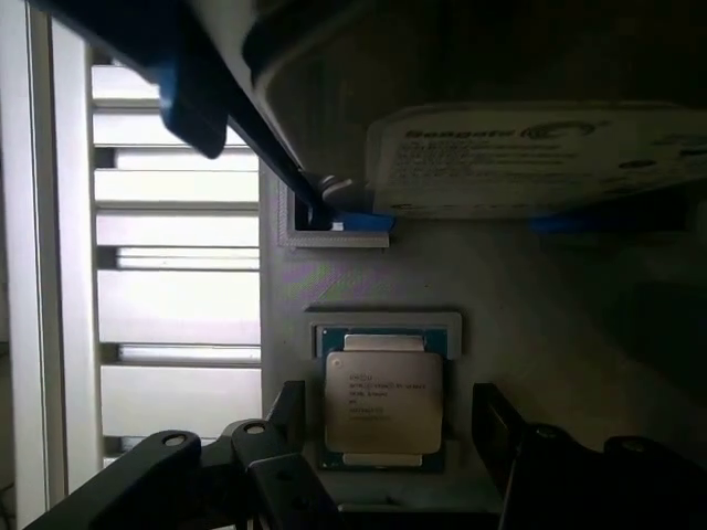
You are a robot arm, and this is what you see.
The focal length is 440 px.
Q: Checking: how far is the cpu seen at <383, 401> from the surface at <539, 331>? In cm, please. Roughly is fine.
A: 7
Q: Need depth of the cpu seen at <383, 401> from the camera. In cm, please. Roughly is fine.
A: 16
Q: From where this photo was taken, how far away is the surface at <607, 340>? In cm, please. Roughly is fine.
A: 17
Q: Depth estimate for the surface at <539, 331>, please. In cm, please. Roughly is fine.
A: 17
